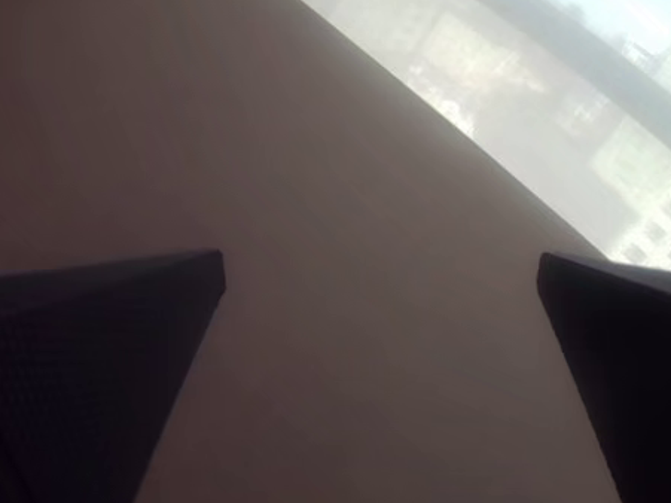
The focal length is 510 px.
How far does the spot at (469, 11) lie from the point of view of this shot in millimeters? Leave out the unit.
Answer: 645
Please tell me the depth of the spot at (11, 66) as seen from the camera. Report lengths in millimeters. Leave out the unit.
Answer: 271
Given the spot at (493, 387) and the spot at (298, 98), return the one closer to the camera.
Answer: spot at (493, 387)
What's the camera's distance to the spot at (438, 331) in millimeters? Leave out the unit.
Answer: 303
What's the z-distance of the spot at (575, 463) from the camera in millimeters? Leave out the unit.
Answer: 264
